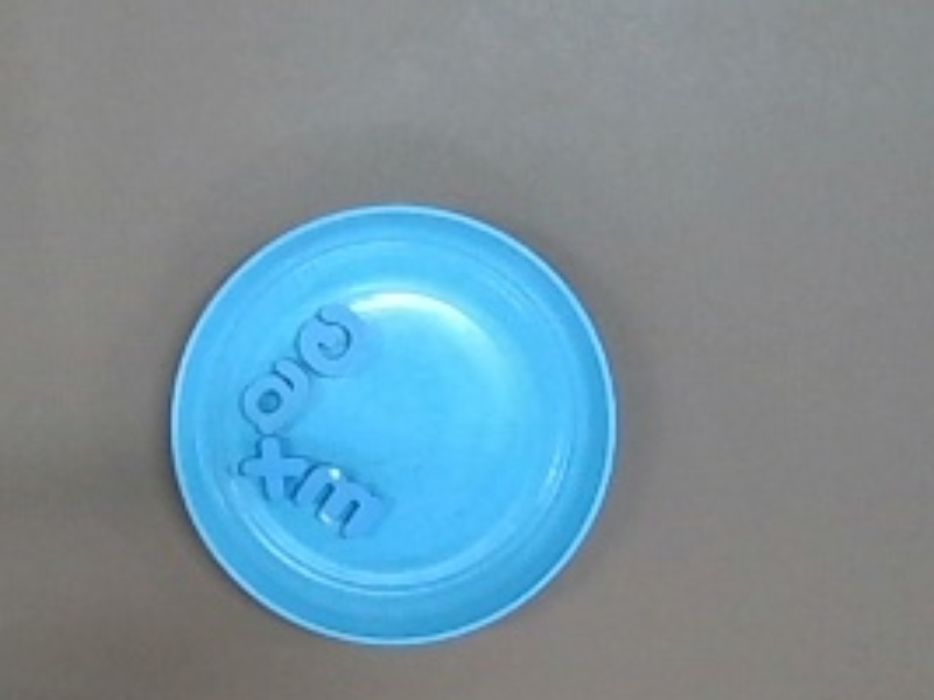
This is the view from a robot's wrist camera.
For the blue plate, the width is eight inches.
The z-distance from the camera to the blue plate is twenty-four inches.
